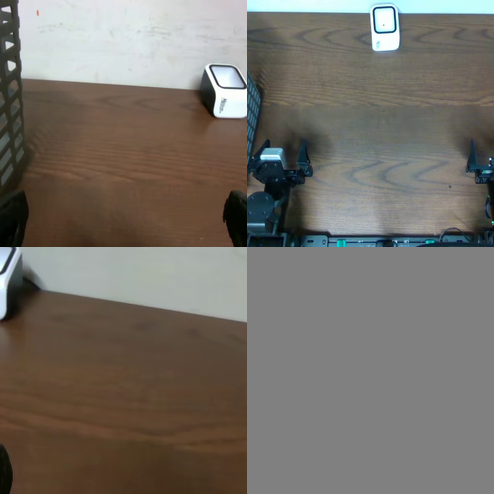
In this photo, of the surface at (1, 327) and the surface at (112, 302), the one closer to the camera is the surface at (1, 327).
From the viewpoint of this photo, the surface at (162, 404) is 37.8 centimetres away.
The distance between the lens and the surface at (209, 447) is 32.8 centimetres.
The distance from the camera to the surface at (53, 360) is 42.6 centimetres.
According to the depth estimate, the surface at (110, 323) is 52.5 centimetres from the camera.
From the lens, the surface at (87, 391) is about 38.3 centimetres away.
